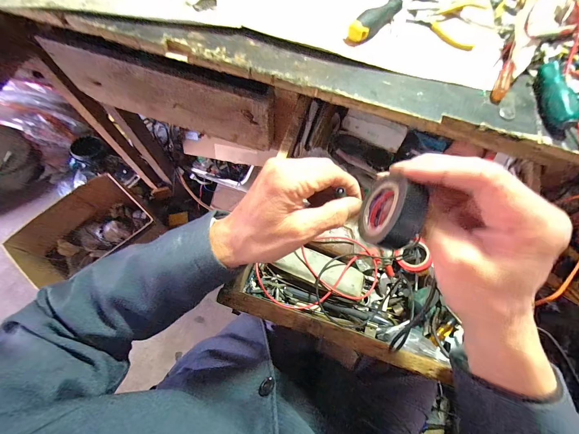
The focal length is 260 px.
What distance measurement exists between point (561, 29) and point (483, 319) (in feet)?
1.301

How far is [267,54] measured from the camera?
333 millimetres

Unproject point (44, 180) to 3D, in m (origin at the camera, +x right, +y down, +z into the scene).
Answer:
(-1.111, -0.165, 1.160)

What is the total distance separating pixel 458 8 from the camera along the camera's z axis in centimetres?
37.1

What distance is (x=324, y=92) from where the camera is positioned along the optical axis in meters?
0.323

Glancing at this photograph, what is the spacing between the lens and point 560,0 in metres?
0.318

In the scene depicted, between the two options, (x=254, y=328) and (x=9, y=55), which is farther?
(x=9, y=55)

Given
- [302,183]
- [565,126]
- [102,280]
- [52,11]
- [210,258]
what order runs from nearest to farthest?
[302,183]
[210,258]
[102,280]
[565,126]
[52,11]

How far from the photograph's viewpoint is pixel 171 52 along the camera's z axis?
34.3 cm

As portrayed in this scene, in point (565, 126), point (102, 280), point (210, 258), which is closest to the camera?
point (210, 258)

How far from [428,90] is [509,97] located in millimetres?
112

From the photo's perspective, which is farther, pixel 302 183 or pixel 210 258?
pixel 210 258

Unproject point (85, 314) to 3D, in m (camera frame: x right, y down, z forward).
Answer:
(-0.194, 0.093, 0.243)

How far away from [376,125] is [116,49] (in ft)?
1.426

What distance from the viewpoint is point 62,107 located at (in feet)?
3.499

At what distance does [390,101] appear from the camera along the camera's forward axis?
320mm

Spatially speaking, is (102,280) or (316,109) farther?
(316,109)

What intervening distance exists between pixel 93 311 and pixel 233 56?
0.331 meters

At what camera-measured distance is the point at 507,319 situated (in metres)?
0.170

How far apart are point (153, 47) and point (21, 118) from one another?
1.027 metres

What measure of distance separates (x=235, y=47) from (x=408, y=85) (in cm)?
23.0

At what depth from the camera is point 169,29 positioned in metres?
0.336

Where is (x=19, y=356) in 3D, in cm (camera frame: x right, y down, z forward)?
(-23.3, 12.0, 22.0)
